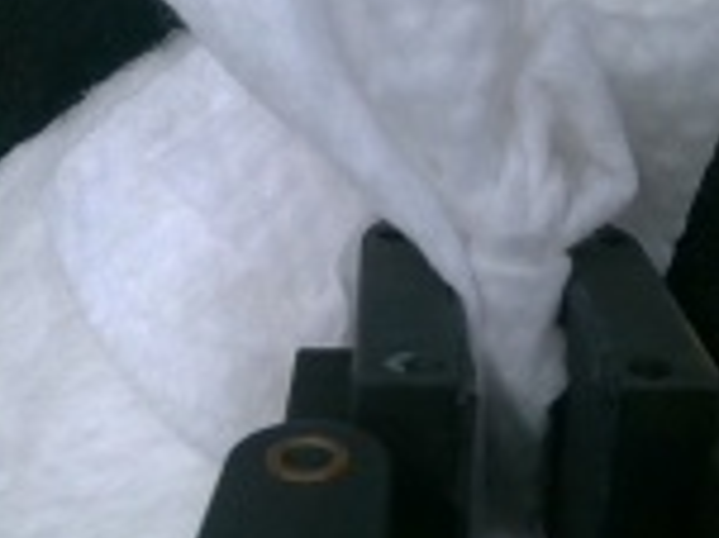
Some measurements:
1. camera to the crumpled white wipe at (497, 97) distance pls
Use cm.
I'd estimate 9.4 centimeters.
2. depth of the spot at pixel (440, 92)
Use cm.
Depth: 9.3 centimeters.
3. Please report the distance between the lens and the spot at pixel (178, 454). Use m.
Roughly 0.107 meters.
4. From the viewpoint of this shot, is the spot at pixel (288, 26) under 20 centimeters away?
Yes.
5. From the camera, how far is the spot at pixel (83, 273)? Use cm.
Depth: 11.5 centimeters.
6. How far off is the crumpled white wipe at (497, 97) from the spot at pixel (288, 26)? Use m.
It comes to 0.020 meters.
